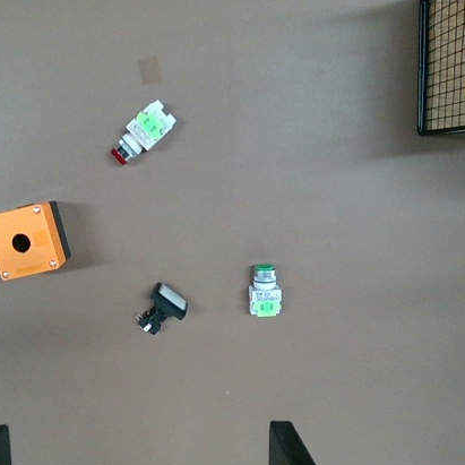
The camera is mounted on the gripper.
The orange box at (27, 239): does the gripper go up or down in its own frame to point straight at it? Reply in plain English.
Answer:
In gripper coordinates, pointing straight at the orange box at (27, 239) requires the gripper to move up.
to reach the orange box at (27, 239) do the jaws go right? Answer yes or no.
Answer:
no
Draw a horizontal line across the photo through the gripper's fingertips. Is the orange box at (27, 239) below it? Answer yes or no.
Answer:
No.
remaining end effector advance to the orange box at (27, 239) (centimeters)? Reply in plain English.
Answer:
Counting only the direction the gripper points, the orange box at (27, 239) is ahead of the jaw tips by 36.2 centimeters.
